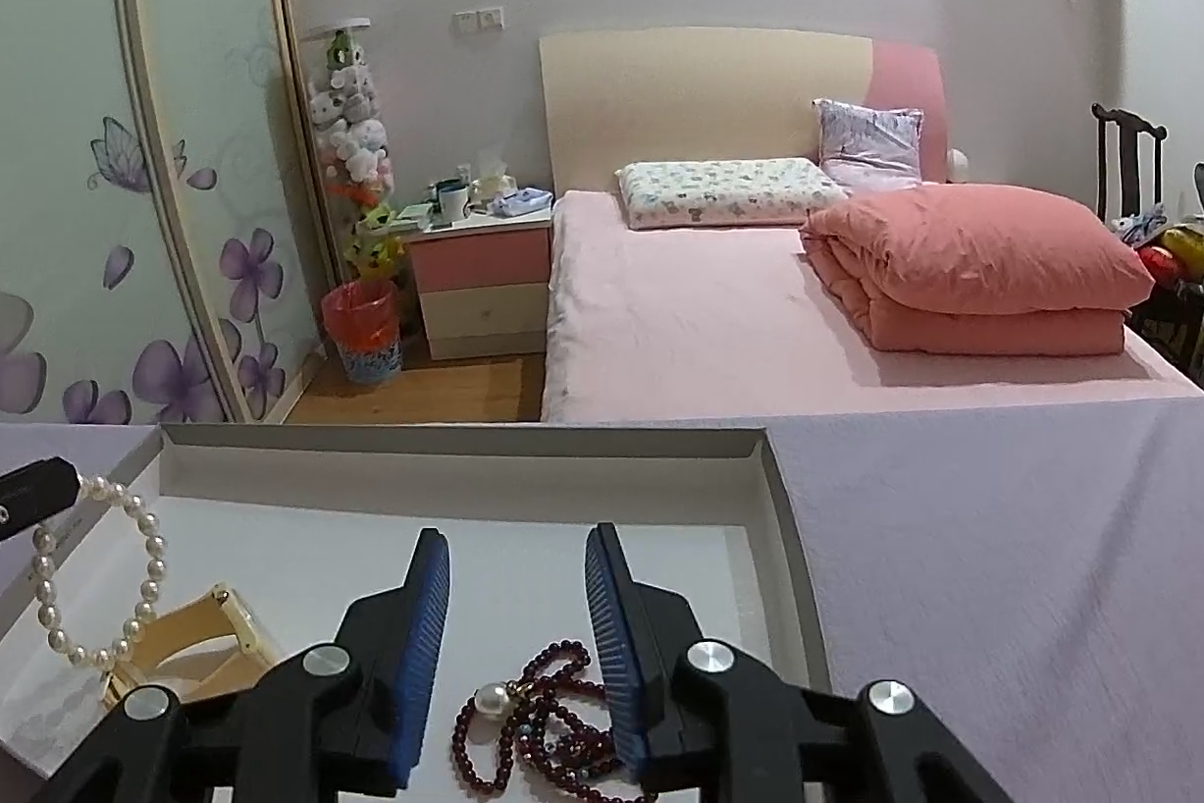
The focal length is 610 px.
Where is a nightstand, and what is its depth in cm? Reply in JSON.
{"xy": [483, 270], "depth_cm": 186.6}
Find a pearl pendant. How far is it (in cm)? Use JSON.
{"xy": [495, 700], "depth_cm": 17.7}
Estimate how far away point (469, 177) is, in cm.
204.8
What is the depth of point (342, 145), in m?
1.832
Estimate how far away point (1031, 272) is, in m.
0.766
